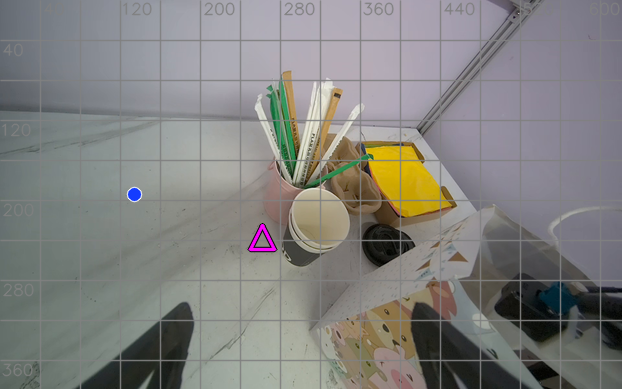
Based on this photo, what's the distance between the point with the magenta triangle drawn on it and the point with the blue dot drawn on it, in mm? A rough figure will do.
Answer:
226 mm
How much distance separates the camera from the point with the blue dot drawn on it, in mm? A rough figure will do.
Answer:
371 mm
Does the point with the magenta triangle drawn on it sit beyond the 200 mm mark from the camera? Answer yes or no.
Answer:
yes
